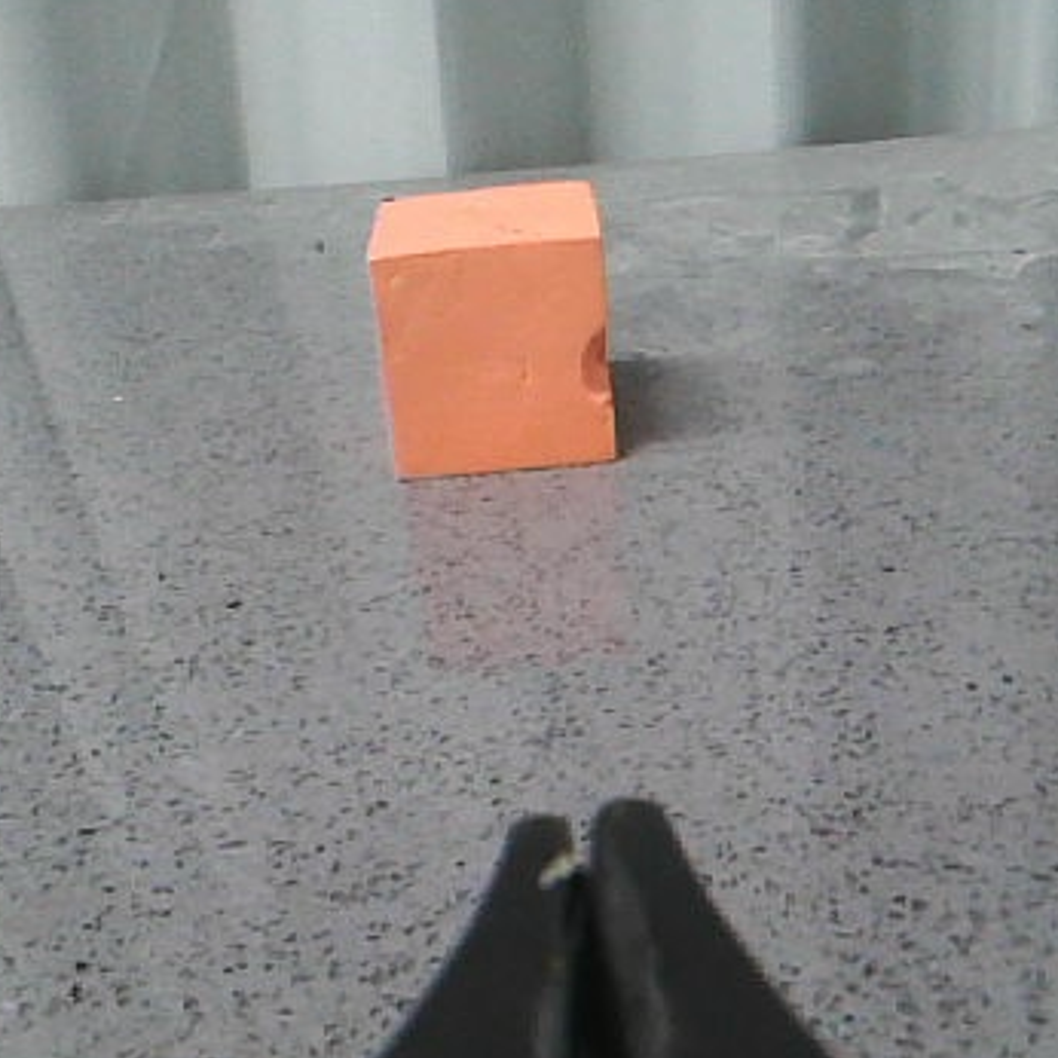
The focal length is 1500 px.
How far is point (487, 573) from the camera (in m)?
0.351
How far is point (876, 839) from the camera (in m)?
0.254
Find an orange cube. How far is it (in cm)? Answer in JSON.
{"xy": [490, 301], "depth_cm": 38.1}
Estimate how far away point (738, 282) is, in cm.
53.6
